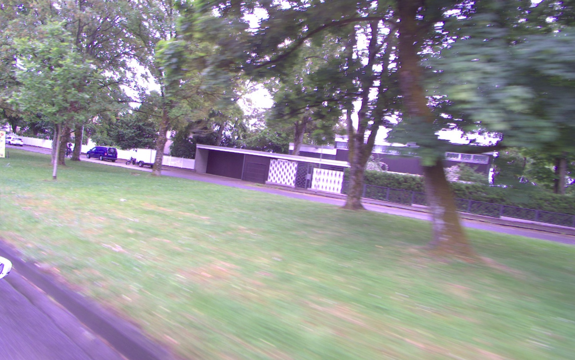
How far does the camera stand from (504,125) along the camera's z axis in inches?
159

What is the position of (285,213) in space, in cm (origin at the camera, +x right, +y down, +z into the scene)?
(-13, 91, 1086)

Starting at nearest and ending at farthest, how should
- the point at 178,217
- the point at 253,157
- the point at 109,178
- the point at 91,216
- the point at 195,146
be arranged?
1. the point at 91,216
2. the point at 178,217
3. the point at 109,178
4. the point at 253,157
5. the point at 195,146

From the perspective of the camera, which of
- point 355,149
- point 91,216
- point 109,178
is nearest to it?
point 91,216

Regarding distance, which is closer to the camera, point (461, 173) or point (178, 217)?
point (178, 217)

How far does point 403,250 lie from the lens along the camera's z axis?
20.5 feet

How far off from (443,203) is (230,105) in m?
4.90

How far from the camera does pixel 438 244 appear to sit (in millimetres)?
6200

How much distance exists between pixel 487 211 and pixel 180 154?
33.6m

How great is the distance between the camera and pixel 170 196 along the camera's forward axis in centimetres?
1155

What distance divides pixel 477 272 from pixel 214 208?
7.41 metres

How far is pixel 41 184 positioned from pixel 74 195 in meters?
2.68

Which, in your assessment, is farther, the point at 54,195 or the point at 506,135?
the point at 54,195

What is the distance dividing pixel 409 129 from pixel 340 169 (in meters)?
22.5

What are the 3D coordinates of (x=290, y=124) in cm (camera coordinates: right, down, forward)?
(9, -236, 1136)

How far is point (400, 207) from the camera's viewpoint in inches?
888

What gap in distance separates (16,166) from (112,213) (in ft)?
48.1

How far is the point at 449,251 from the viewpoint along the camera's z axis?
597 cm

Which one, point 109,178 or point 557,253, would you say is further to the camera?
point 109,178

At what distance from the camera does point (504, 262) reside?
6.09m

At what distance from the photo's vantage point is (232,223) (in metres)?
7.70

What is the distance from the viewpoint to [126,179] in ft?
53.3

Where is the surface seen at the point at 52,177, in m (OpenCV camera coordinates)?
(-10.87, -0.47, 13.58)
